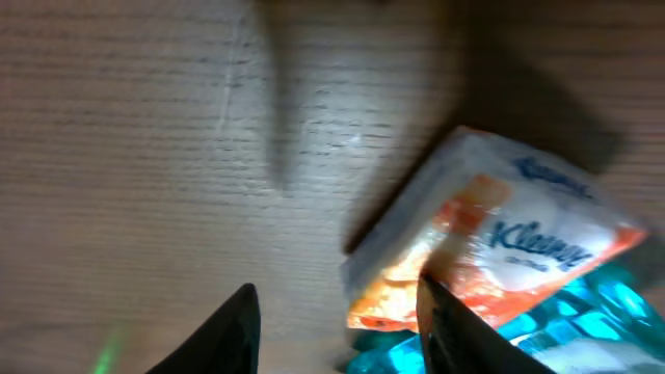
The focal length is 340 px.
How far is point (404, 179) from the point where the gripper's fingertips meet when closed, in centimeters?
4.5

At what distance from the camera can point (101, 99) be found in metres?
0.088

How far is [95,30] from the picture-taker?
76mm

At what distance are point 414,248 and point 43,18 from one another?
0.102m

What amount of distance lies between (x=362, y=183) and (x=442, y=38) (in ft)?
0.155

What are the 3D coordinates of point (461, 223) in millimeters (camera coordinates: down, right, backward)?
(9, 32, -81)

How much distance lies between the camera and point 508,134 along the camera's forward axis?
9.2 cm

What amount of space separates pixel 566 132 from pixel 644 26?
27mm

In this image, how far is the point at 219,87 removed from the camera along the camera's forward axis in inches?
3.34

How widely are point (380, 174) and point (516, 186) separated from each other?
3.8 centimetres

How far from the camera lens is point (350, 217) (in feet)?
0.386

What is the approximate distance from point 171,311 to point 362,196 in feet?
0.416

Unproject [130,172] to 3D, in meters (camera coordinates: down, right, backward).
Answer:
(-0.004, -0.063, -0.106)

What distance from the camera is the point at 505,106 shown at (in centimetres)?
8.6

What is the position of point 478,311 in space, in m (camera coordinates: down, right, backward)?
(0.037, 0.043, -0.098)

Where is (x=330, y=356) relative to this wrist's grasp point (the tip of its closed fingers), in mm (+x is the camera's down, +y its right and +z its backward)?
(72, 1, -115)

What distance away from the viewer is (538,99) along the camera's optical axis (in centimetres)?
8.4

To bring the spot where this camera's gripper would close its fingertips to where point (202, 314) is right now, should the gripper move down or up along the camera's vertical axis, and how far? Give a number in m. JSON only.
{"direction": "down", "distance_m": 0.032}

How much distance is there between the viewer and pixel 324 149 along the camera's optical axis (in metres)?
0.097

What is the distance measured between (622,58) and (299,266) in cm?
11.9

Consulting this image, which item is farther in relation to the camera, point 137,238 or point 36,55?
point 137,238

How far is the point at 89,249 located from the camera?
13.7 centimetres

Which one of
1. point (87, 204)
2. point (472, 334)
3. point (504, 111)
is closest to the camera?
point (472, 334)

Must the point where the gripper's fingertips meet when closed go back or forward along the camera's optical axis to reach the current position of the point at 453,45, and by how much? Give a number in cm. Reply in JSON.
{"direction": "back", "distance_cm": 1.9}

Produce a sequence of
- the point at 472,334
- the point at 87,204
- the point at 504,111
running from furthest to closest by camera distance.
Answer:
the point at 87,204 > the point at 504,111 > the point at 472,334

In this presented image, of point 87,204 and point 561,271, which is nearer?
point 561,271

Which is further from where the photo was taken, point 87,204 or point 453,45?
point 87,204
